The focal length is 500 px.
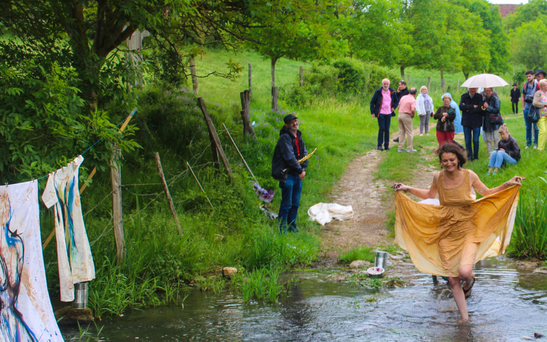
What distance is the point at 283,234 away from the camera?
27.8 ft

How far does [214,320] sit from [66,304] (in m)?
1.90

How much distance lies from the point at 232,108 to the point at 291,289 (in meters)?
7.89

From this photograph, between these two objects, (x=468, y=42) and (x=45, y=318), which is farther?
(x=468, y=42)

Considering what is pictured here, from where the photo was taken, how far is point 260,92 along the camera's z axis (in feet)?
74.9

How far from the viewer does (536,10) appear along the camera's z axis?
261 ft

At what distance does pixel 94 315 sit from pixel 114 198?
1.54 m

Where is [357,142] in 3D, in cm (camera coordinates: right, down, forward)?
(282, -97, 1670)

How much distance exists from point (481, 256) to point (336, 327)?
1.87m

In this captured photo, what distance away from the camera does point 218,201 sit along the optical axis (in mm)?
9086

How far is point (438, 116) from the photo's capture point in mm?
12883

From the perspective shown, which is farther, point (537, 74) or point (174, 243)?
point (537, 74)

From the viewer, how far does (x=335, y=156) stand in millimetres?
14453

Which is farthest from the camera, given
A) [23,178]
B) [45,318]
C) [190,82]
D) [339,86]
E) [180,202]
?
[339,86]

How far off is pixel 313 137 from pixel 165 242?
29.8ft

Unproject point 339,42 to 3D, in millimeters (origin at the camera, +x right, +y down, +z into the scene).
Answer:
(2579, -5020, 19406)

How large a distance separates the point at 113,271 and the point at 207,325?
1.63 m

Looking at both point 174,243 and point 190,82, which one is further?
point 190,82

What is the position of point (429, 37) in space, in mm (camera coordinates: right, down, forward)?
(10491, -9007, 33500)

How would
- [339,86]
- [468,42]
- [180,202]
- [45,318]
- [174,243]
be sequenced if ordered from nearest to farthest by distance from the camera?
[45,318], [174,243], [180,202], [339,86], [468,42]

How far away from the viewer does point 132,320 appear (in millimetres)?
5891

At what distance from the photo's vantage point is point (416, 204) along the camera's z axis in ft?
20.6

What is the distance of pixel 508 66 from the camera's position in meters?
45.4
